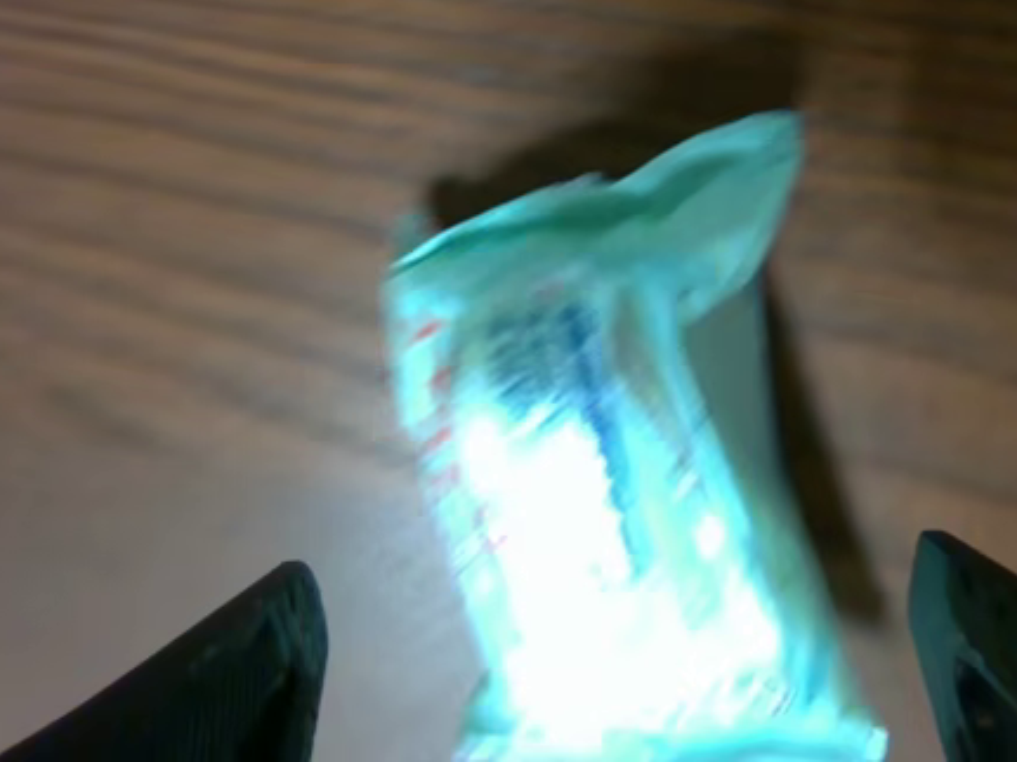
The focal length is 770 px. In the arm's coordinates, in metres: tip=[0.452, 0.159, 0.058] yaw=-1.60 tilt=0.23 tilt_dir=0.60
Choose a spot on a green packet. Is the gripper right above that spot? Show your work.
Green packet: at (579, 317)
Where the gripper would land: (610, 546)
Error right in the picture ~ -0.005 m
Error up in the picture ~ 0.033 m
Picture right, in the arm's axes = (cos(yaw), sin(yaw)) = (cos(-1.60), sin(-1.60)) = (-0.029, -1.000)
Picture up, in the arm's axes = (-sin(yaw), cos(yaw)) = (1.000, -0.029)
Move = error right * picture right + error up * picture up = -0.005 * (-0.029, -1.000) + 0.033 * (1.000, -0.029) = (0.033, 0.004) m
Target = tip + move = (0.452, 0.159) + (0.033, 0.004) = (0.485, 0.163) m
Length of the move = sqrt(0.033**2 + 0.004**2) = 0.033 m
Lined up (within 0.02 m)? 0.033 >= 0.02, so no
